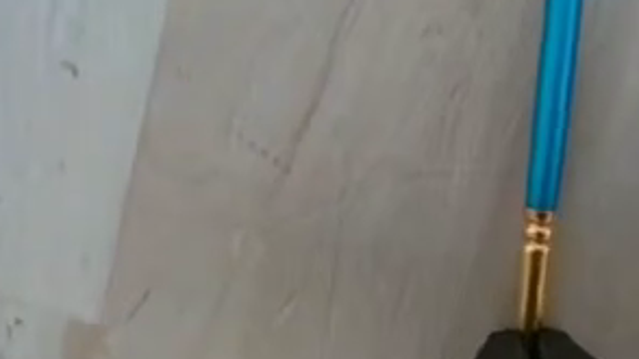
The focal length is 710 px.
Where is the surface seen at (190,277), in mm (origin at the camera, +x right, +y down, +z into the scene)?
(-18, 15, 108)

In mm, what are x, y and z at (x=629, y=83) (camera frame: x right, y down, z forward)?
(40, -13, 86)

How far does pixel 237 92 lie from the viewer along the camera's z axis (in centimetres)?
10.1

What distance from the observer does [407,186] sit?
0.096 metres

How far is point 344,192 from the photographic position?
9.9 cm

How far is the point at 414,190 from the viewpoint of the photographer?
9.6 cm

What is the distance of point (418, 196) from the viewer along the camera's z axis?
3.79 inches

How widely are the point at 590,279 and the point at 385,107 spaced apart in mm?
36

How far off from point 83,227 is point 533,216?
2.59 inches

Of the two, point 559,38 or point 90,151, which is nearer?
point 559,38

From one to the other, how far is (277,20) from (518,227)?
4.2 cm

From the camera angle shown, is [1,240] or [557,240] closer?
[557,240]

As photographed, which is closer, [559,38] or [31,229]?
[559,38]

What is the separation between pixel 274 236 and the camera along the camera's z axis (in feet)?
0.338

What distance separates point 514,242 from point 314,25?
0.130 feet

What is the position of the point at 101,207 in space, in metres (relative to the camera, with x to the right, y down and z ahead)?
(-0.031, 0.004, 0.110)

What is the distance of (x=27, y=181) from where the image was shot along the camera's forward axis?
11.3 centimetres

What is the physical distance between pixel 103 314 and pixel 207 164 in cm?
3.0

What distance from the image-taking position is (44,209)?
113 mm

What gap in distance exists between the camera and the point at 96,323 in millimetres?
114
